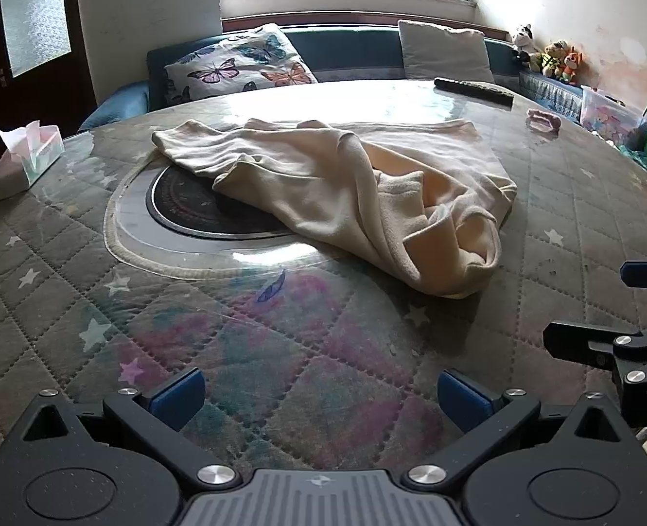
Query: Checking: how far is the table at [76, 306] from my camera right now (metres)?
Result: 0.206 m
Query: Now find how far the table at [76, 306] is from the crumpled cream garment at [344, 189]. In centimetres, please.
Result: 21.2 cm
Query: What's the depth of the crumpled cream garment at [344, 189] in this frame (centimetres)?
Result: 26.5 cm
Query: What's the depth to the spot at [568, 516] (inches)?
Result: 1.4 in
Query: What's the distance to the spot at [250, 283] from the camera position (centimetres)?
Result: 22.2 cm
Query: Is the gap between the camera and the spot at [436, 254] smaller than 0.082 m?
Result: no
